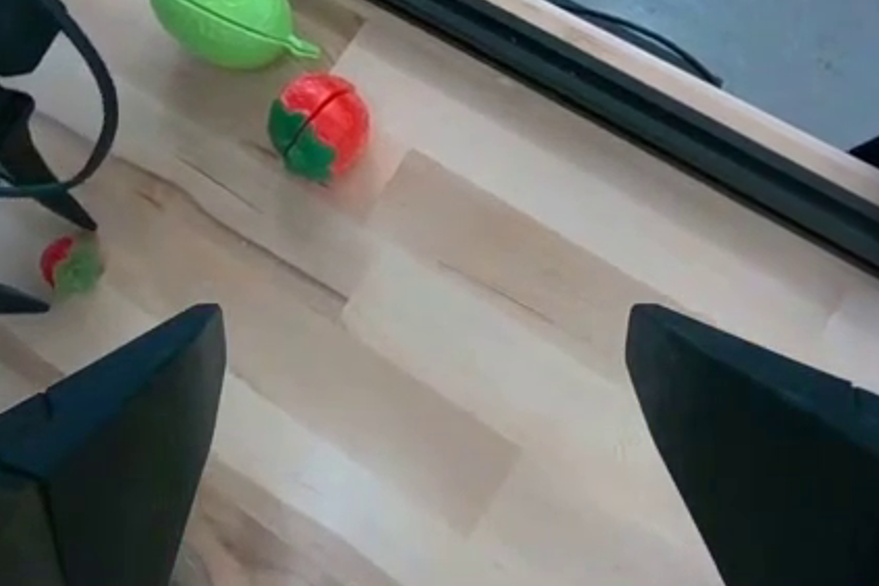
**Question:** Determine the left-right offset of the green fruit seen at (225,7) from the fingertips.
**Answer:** left by 7.9 cm

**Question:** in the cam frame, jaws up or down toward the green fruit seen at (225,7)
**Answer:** up

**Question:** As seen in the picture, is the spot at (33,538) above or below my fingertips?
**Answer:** below

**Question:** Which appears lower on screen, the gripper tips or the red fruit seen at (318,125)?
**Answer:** the gripper tips

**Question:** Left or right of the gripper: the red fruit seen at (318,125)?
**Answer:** left

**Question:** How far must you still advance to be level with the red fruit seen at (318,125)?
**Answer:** approximately 18.1 cm

